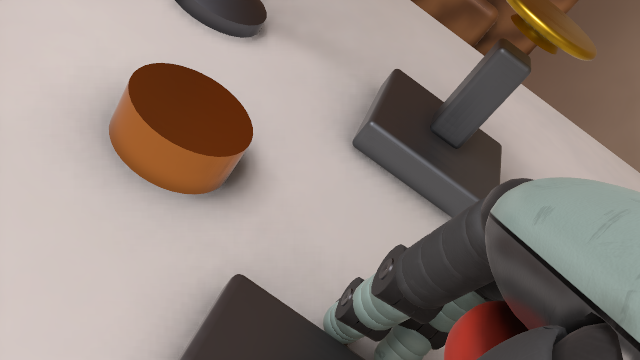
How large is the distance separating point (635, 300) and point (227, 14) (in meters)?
0.271

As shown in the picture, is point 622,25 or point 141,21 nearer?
point 141,21

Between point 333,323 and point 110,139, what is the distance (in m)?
0.101

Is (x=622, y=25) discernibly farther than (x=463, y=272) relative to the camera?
Yes

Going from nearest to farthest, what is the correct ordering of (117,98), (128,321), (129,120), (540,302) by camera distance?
(540,302) < (128,321) < (129,120) < (117,98)

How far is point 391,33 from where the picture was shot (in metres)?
0.447

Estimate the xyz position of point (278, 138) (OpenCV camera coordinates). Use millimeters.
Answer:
(-19, -19, 275)

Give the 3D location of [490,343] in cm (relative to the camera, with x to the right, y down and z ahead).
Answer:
(3.0, 2.9, 10.8)

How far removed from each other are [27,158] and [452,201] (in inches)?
7.61

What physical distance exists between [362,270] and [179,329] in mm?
87

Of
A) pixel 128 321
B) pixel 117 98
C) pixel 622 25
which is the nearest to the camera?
pixel 128 321

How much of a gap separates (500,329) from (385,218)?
0.166m

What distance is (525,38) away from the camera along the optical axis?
0.605 m

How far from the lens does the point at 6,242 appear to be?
169 mm

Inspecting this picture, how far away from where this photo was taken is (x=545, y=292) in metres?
0.088

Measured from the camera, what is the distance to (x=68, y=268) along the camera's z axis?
0.173 metres

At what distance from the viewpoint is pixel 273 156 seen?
264 mm

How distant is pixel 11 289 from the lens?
6.31 inches

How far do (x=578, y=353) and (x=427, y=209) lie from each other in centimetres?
23.2

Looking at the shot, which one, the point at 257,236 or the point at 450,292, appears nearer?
the point at 450,292

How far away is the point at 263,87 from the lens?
0.298 m

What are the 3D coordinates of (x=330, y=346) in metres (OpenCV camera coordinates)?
(0.003, 0.052, 0.190)

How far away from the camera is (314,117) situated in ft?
1.000
